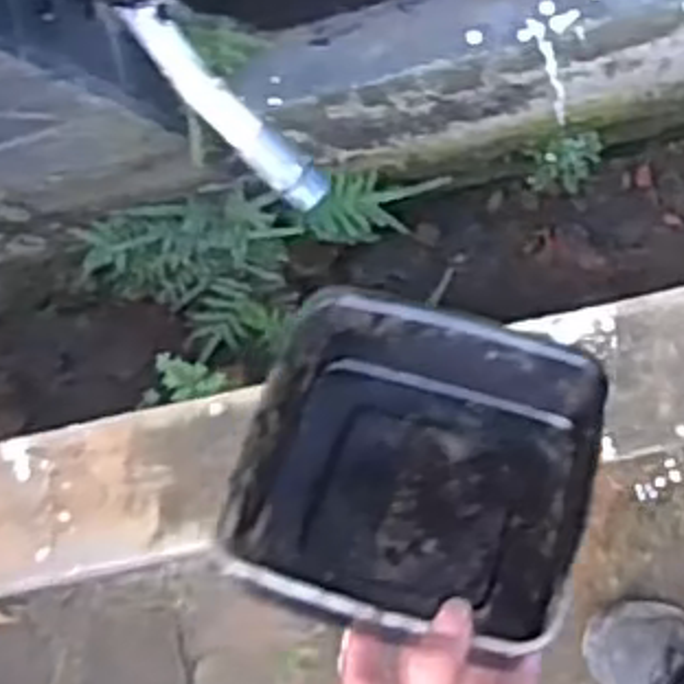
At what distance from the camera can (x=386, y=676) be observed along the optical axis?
1.853 feet

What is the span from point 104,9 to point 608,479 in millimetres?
647

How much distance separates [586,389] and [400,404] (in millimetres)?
99

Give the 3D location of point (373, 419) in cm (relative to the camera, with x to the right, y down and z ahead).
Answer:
(1.7, 3.9, 65.0)

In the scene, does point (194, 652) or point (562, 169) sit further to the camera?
point (562, 169)

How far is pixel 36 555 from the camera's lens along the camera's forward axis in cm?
118.5

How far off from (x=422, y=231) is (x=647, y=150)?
32.8cm

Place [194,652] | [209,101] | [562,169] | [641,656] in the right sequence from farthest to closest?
[562,169]
[194,652]
[641,656]
[209,101]

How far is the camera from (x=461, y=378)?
0.646 meters

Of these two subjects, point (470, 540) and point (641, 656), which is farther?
point (641, 656)

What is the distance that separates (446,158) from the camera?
1.477 m

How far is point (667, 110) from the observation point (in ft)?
4.805

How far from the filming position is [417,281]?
1.746m

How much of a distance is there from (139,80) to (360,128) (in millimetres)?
308

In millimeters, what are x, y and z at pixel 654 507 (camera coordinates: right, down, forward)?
(305, 161, 1227)

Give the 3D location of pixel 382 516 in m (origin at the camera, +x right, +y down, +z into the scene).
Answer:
(0.021, 0.084, 0.627)

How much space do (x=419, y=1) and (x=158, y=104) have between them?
0.900 feet

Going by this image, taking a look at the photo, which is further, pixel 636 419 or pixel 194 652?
pixel 194 652

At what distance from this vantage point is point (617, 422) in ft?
3.504

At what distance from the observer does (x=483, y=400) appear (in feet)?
2.173

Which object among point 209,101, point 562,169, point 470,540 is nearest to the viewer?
point 470,540

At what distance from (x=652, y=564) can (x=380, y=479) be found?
67.4 cm

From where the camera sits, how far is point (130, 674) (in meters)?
1.367
